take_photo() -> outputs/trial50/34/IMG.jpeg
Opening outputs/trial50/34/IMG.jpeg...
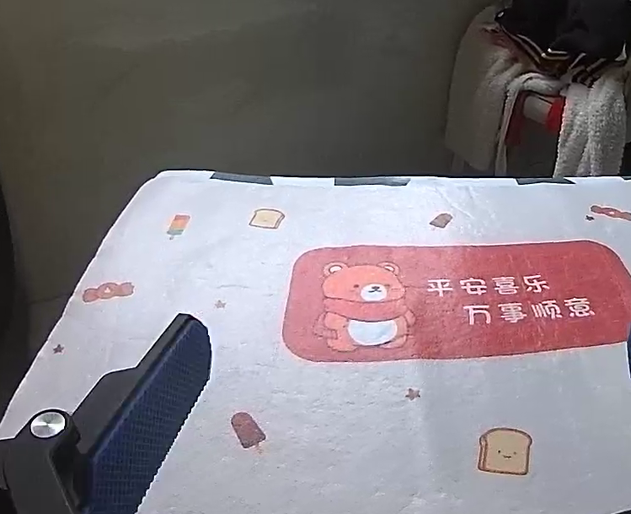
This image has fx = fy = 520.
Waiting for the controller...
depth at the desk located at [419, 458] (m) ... 0.373
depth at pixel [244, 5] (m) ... 1.106
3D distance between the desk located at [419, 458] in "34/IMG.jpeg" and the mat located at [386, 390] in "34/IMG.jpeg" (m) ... 0.073
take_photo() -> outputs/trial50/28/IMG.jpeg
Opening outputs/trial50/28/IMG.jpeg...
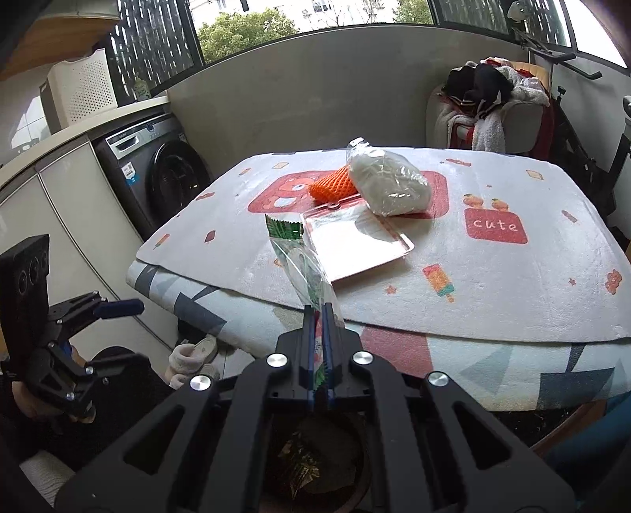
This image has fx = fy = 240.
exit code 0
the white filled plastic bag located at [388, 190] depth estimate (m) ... 0.287
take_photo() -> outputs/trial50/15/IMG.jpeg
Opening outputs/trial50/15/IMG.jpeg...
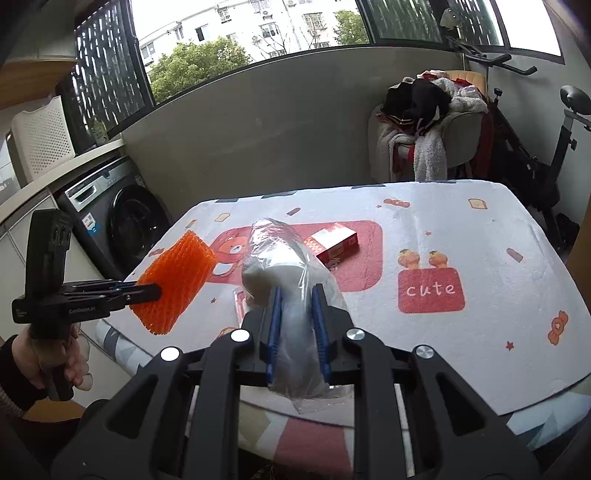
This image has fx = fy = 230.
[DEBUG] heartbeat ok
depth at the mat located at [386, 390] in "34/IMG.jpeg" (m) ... 0.431
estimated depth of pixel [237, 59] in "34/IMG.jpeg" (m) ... 1.179
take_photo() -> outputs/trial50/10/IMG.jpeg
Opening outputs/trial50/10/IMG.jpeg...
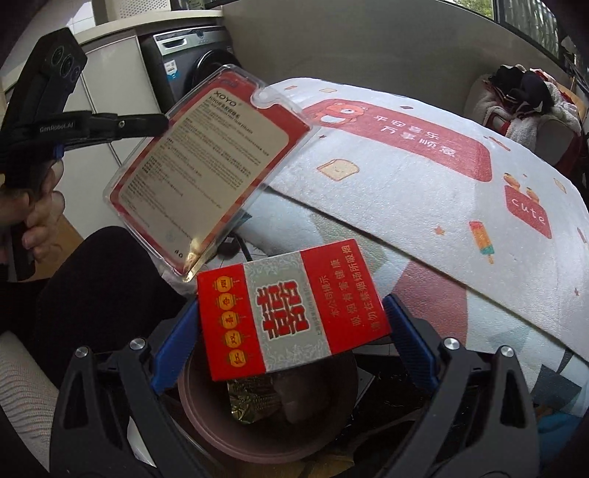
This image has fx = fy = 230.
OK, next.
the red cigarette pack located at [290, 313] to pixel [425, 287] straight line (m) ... 0.121
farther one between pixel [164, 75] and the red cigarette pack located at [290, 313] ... pixel [164, 75]
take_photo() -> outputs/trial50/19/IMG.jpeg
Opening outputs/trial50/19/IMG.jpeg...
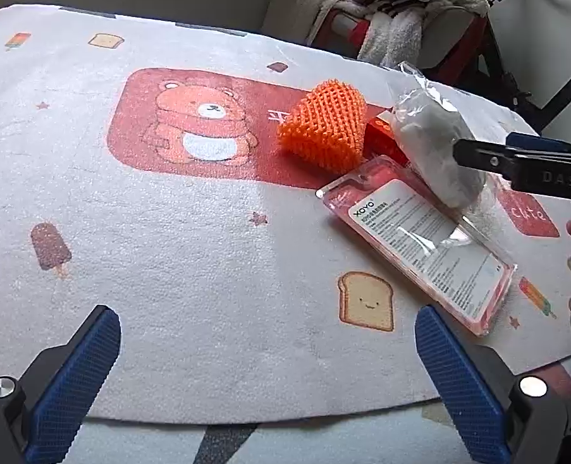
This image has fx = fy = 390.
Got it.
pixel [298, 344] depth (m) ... 0.215
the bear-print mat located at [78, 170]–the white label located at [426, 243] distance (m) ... 0.264
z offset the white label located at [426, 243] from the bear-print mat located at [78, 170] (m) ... 0.038
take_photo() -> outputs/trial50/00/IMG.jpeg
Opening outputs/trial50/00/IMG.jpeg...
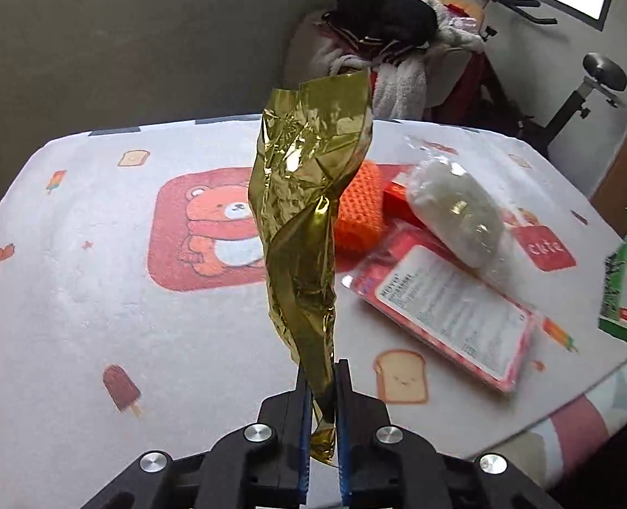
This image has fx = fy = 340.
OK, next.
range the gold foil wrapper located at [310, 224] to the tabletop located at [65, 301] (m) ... 0.270
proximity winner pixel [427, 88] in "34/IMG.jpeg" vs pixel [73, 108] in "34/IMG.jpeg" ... pixel [73, 108] in "34/IMG.jpeg"
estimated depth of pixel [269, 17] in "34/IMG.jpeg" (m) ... 1.144
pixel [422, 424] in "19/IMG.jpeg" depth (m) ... 0.200
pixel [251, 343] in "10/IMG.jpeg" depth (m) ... 0.090
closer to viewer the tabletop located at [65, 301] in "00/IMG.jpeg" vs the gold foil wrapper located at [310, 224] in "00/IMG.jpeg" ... gold foil wrapper
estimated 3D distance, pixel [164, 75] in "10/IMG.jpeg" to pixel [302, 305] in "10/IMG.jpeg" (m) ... 0.894
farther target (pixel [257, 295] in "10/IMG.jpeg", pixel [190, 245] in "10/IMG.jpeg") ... pixel [190, 245] in "10/IMG.jpeg"
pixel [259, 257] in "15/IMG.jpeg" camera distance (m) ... 0.140
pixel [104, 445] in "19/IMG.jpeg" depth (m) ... 0.146
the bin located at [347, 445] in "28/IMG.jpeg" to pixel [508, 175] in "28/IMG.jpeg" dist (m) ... 0.607
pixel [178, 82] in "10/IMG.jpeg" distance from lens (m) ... 0.632
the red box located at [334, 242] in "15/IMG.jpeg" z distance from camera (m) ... 0.366
